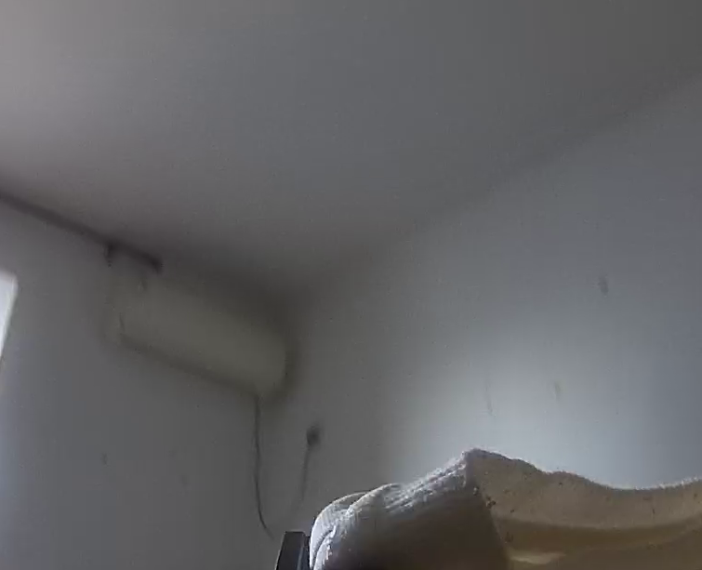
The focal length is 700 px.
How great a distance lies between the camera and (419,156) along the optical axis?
241.6 cm

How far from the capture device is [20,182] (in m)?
2.44

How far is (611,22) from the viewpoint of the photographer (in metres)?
1.88

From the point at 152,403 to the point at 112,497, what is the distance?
42.2 centimetres

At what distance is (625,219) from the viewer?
204.9 cm

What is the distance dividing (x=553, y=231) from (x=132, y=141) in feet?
4.79

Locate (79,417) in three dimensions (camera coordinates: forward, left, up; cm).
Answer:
(236.1, 98.4, -45.9)

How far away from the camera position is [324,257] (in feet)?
9.41

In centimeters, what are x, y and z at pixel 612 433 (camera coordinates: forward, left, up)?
(178.4, -71.8, -38.9)

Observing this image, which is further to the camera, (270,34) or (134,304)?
(134,304)

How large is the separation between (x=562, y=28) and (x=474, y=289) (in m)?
0.94

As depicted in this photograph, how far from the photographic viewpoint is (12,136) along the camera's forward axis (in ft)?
7.40

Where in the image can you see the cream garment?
(696, 557)

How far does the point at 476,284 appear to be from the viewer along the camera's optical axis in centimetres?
240.1

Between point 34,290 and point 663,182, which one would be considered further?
point 34,290

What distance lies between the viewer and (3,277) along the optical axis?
2389 mm

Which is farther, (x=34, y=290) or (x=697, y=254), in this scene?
(x=34, y=290)

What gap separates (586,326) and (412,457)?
72.8 centimetres
